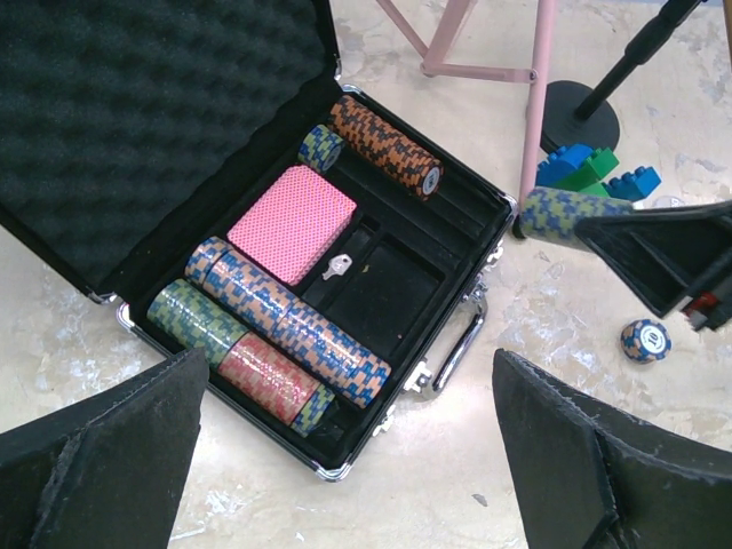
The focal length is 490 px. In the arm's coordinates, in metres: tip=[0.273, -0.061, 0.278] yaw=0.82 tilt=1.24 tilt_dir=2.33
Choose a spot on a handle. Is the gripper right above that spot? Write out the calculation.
Handle: at (461, 347)
Spot straight below the gripper: (303, 429)
Error right in the picture ≈ 0.136 m
Error up in the picture ≈ 0.076 m
Picture right, in the arm's axes = (cos(yaw), sin(yaw)) = (cos(0.82), sin(0.82)) = (0.682, 0.731)
Picture up, in the arm's axes = (-sin(yaw), cos(yaw)) = (-0.731, 0.682)
Move = error right × picture right + error up × picture up = 0.136 × (0.682, 0.731) + 0.076 × (-0.731, 0.682) = (0.037, 0.151) m
New position = tip + move = (0.273, -0.061) + (0.037, 0.151) = (0.310, 0.090) m
Length of the move = √(0.037² + 0.151²) = 0.155 m
Lined up (within 0.02 m)? 0.155 ≥ 0.02, so no
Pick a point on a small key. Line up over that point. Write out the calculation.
Small key: at (336, 268)
Spot straight below the gripper: (303, 429)
Error right in the picture ≈ 0.023 m
Error up in the picture ≈ 0.140 m
Picture right, in the arm's axes = (cos(yaw), sin(yaw)) = (cos(0.82), sin(0.82)) = (0.682, 0.731)
Picture up, in the arm's axes = (-sin(yaw), cos(yaw)) = (-0.731, 0.682)
Move = error right × picture right + error up × picture up = 0.023 × (0.682, 0.731) + 0.140 × (-0.731, 0.682) = (-0.087, 0.112) m
New position = tip + move = (0.273, -0.061) + (-0.087, 0.112) = (0.186, 0.051) m
Length of the move = √((-0.087)² + 0.112²) = 0.142 m
Already lined up (within 0.02 m)? 0.142 ≥ 0.02, so no
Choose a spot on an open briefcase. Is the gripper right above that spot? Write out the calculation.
Open briefcase: at (399, 293)
Spot straight below the gripper: (303, 429)
Error right in the picture ≈ 0.080 m
Error up in the picture ≈ 0.121 m
Picture right, in the arm's axes = (cos(yaw), sin(yaw)) = (cos(0.82), sin(0.82)) = (0.682, 0.731)
Picture up, in the arm's axes = (-sin(yaw), cos(yaw)) = (-0.731, 0.682)
Move = error right × picture right + error up × picture up = 0.080 × (0.682, 0.731) + 0.121 × (-0.731, 0.682) = (-0.034, 0.141) m
New position = tip + move = (0.273, -0.061) + (-0.034, 0.141) = (0.239, 0.080) m
Length of the move = √((-0.034)² + 0.141²) = 0.145 m
Lined up (within 0.02 m)? 0.145 ≥ 0.02, so no
